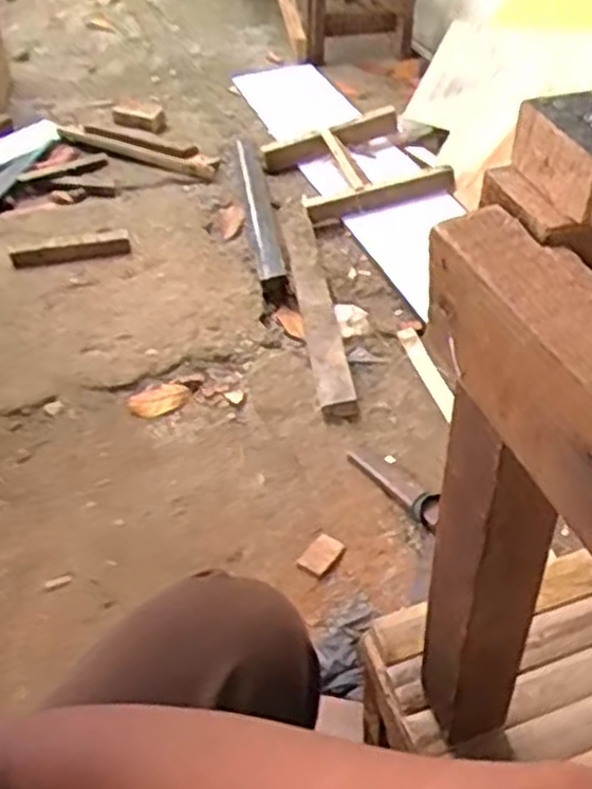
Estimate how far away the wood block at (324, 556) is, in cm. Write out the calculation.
Edge pixels: (336, 538), (307, 573)
Physical size ≈ 6.0 cm
Size in the image = √((336 - 307)² + (573 - 538)²) = 45 px
Focal length ≈ 800 px
Depth = focal length · physical size / size in the image = 800 · 6.0 / 45 = 106.7 cm
